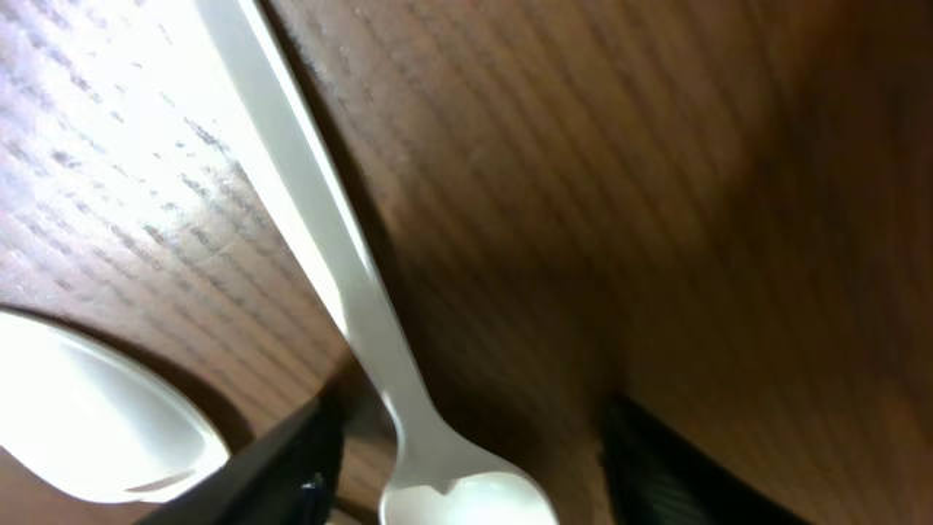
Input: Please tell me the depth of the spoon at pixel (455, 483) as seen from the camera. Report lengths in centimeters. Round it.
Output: 10
